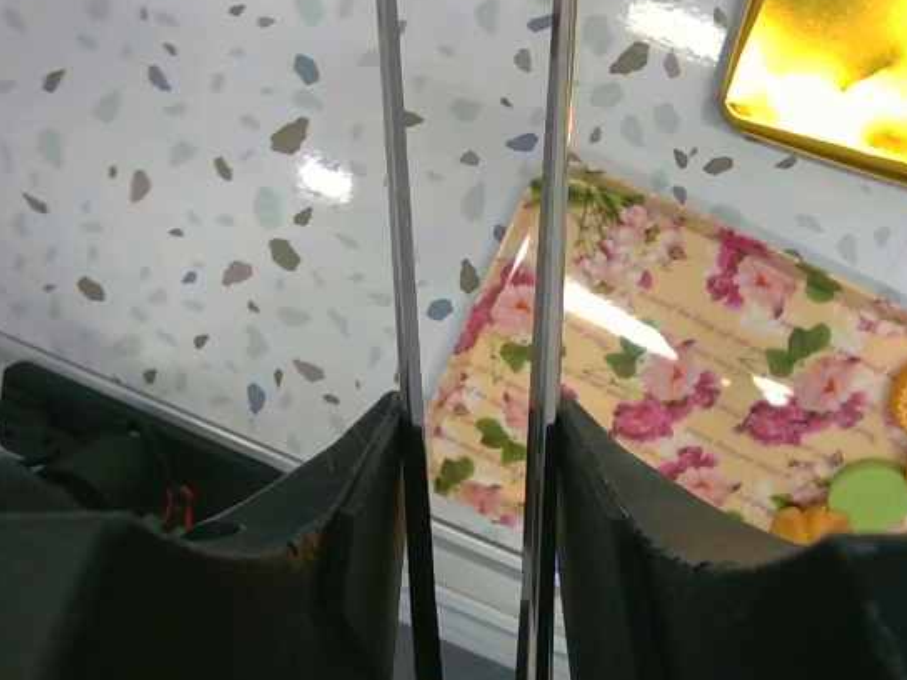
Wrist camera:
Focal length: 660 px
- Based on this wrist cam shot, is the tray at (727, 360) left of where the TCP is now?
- no
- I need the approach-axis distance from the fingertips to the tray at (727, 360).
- 0.133 metres
